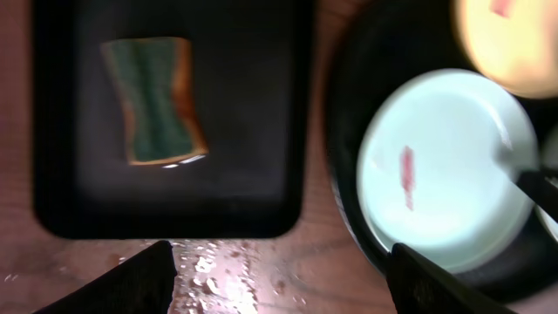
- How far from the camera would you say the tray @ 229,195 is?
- 24.8 cm
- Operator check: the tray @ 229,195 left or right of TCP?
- left
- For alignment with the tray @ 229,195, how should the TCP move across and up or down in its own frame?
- left by 4.5 cm, down by 6.7 cm
